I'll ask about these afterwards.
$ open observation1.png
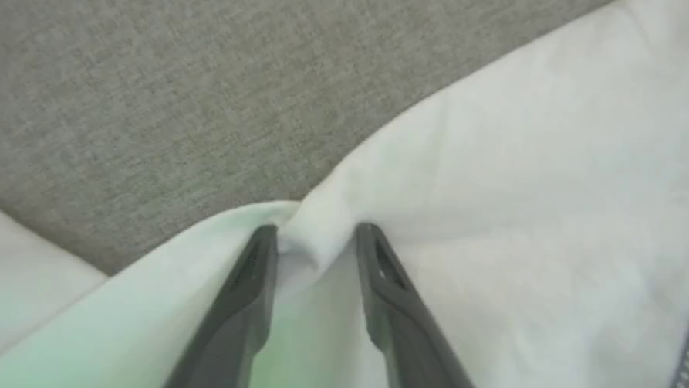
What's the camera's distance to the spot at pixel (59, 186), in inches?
Roughly 3.5 in
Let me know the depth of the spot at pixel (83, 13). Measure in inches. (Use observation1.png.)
Roughly 3.2 in
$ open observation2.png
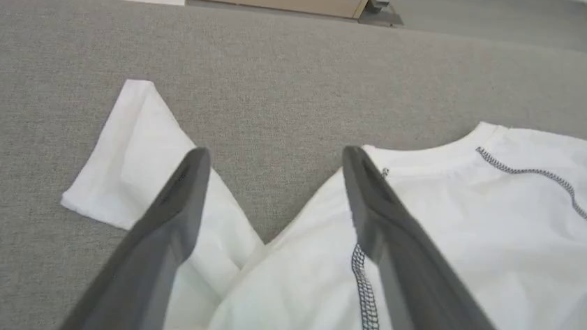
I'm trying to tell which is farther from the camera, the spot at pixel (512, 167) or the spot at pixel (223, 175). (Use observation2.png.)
The spot at pixel (512, 167)
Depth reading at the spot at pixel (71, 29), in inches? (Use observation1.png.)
Roughly 3.2 in
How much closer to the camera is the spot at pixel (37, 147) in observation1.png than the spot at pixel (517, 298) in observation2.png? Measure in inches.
4.3 in
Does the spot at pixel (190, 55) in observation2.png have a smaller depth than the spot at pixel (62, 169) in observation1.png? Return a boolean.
False
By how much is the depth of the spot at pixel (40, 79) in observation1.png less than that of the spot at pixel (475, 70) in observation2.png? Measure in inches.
11.2 in
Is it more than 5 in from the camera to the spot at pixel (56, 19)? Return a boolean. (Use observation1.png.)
False
